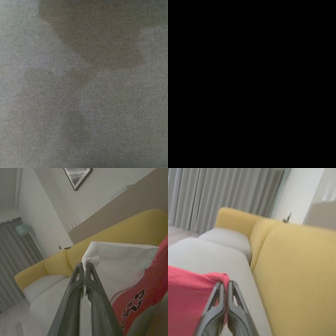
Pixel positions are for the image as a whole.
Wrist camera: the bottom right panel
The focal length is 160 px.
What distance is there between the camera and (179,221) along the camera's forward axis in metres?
3.287

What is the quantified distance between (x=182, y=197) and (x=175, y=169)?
1.706 ft

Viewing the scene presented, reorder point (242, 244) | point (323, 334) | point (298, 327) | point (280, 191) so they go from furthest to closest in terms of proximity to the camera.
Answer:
point (280, 191)
point (242, 244)
point (298, 327)
point (323, 334)

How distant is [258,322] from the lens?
19.39 inches

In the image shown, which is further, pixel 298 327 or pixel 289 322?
pixel 289 322

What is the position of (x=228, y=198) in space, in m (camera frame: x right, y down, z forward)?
(-0.476, -1.049, 3.276)

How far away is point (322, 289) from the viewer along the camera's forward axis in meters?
0.405

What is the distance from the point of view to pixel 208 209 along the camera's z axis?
10.795ft

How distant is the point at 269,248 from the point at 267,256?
0.182ft

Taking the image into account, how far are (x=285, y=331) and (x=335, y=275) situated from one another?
0.722 feet

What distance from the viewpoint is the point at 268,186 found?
3281 mm

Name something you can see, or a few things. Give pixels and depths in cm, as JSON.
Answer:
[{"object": "grey seat cushions", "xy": [208, 257], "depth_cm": 88.0}]

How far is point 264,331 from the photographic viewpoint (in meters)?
0.466

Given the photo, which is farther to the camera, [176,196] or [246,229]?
[176,196]

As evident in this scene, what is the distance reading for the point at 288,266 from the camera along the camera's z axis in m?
0.666

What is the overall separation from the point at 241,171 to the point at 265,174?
0.456 meters

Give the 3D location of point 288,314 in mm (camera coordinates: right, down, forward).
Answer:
(113, 195, 505)

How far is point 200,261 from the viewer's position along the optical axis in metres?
0.776
